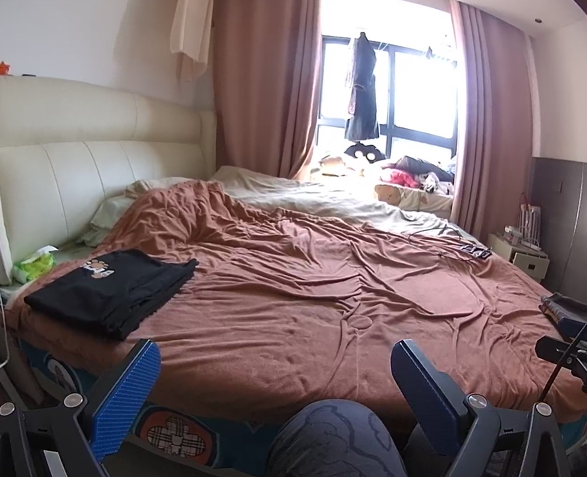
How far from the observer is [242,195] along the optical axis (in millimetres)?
1368

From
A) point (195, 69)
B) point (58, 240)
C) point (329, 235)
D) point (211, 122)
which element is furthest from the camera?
point (211, 122)

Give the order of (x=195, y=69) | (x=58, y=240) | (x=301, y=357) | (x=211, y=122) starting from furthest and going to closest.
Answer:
(x=211, y=122)
(x=195, y=69)
(x=58, y=240)
(x=301, y=357)

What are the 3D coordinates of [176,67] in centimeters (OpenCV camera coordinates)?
(-70.2, -108.8, 139.1)

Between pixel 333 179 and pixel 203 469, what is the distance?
182.1 centimetres

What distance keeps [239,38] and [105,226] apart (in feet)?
5.25

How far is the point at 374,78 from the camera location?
1.86 m

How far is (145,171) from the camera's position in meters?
1.14

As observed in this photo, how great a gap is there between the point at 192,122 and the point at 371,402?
1.75m

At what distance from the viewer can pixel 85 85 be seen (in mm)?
742

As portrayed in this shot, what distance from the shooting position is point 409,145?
2498 mm

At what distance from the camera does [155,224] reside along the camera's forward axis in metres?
0.84

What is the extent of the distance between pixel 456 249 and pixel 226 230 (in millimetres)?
918

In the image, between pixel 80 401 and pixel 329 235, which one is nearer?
pixel 80 401

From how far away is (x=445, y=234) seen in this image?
130.8cm

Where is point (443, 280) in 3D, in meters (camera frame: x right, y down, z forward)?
(0.478, 0.125, 0.786)

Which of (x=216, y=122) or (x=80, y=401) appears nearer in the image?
(x=80, y=401)

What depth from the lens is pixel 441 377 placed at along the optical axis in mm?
80

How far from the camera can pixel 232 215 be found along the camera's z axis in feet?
3.82

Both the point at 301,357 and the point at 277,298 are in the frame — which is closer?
the point at 301,357

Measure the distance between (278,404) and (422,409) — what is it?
0.28 m

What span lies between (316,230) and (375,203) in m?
0.57

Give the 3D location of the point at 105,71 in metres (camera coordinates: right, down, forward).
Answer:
(-0.806, -0.769, 0.861)
